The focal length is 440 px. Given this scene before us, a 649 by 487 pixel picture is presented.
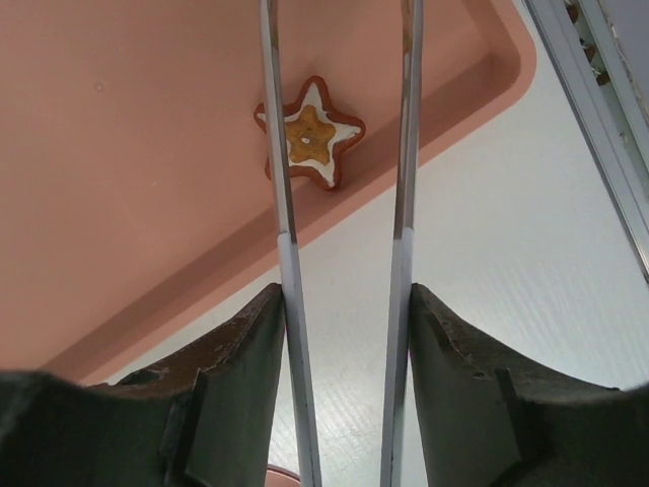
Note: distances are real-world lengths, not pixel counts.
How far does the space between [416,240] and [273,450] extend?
0.168 meters

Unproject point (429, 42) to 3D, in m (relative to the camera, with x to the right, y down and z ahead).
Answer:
(0.050, -0.095, 0.202)

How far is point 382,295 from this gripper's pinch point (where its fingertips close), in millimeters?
111

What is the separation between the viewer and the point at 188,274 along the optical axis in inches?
9.28

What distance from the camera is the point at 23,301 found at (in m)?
0.247

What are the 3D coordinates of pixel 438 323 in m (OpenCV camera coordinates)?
(0.028, 0.019, 0.105)

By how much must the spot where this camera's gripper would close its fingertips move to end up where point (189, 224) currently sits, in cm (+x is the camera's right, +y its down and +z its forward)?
(-7.8, -2.7, 8.2)

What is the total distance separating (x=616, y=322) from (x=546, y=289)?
0.052 m

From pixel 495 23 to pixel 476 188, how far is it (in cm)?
8.3

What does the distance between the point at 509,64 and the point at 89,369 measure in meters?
0.259

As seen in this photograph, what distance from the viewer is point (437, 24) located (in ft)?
0.657

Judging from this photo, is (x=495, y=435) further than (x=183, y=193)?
No

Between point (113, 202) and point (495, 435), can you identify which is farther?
point (113, 202)

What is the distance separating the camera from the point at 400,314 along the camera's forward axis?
0.471ft

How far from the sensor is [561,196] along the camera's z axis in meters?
0.235

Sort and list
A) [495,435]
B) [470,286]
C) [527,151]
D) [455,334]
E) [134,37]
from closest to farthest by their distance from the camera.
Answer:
[495,435] < [455,334] < [134,37] < [527,151] < [470,286]

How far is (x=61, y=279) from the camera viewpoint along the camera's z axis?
9.54 inches

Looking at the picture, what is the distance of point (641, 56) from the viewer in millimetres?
230

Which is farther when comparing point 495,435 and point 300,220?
point 300,220

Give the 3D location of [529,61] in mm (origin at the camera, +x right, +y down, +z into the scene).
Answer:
(90, -80, 185)

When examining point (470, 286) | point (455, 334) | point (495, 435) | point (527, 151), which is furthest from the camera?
point (470, 286)

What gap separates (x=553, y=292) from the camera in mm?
251

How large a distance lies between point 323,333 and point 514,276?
11.8cm

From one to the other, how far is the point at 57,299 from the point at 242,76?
157 millimetres

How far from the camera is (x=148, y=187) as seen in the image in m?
0.227

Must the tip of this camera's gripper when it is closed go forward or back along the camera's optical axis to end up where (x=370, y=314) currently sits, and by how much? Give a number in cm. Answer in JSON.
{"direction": "forward", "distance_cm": 11.0}

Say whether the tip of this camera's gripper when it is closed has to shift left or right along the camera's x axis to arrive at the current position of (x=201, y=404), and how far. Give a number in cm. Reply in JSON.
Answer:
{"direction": "left", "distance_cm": 2.6}
